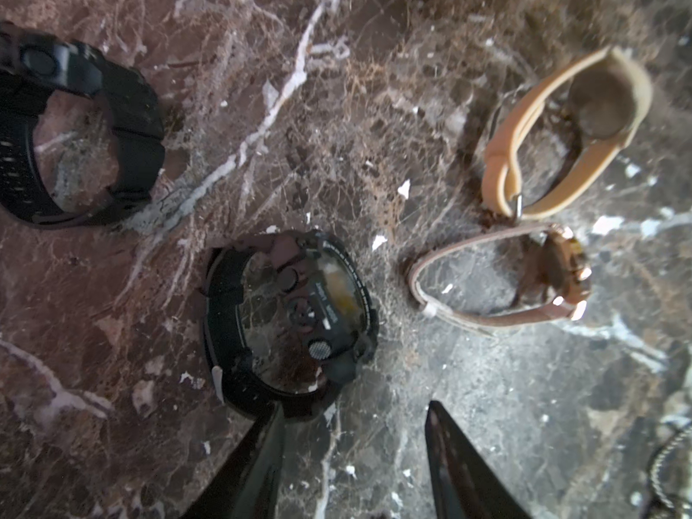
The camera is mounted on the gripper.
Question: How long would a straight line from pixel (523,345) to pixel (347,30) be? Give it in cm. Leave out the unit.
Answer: 17

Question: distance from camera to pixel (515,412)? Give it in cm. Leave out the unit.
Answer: 14

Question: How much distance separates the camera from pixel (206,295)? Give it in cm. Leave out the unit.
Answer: 13

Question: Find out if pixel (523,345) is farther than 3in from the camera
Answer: Yes

